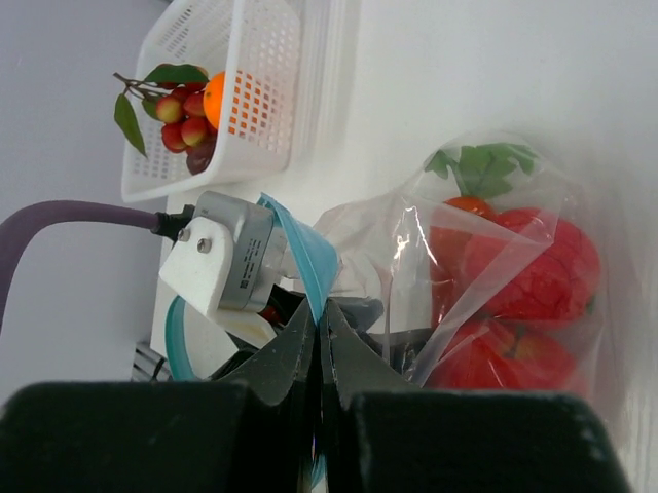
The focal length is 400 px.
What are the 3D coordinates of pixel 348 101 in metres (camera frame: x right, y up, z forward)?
(0.019, 0.149, 0.403)

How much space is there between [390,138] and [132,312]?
67.2cm

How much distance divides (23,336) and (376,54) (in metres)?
0.731

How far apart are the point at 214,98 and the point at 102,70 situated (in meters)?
0.443

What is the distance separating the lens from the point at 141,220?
6.54 inches

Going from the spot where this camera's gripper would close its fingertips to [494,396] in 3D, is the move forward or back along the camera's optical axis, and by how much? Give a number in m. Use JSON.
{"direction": "back", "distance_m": 0.116}

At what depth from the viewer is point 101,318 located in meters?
0.765

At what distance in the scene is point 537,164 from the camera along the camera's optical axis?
9.72 inches

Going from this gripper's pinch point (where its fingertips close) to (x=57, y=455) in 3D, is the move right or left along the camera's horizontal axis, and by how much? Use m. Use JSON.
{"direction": "left", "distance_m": 0.017}

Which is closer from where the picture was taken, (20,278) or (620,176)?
(620,176)

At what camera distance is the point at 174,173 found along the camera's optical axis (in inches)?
26.50

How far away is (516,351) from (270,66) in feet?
1.229

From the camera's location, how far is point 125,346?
2.613 ft

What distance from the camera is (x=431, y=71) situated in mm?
329

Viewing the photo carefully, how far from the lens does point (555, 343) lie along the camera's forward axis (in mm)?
210

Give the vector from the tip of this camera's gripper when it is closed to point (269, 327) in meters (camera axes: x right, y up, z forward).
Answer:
(-0.023, -0.014, 0.032)

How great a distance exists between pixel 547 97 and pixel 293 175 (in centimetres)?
27.3

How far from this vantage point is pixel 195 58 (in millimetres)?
636

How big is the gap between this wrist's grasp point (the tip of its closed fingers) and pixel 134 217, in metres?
0.084

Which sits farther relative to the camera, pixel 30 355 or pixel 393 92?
pixel 30 355

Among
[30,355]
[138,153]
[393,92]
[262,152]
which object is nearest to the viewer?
[393,92]

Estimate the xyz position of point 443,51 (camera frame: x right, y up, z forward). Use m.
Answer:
(0.092, 0.159, 0.321)

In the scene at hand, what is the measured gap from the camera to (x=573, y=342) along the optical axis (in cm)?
21.2

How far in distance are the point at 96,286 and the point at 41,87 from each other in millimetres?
362

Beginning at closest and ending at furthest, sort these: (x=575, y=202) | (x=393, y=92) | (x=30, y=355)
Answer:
1. (x=575, y=202)
2. (x=393, y=92)
3. (x=30, y=355)

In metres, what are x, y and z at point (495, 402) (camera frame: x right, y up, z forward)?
(0.014, -0.013, 0.033)

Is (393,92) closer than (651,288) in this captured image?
No
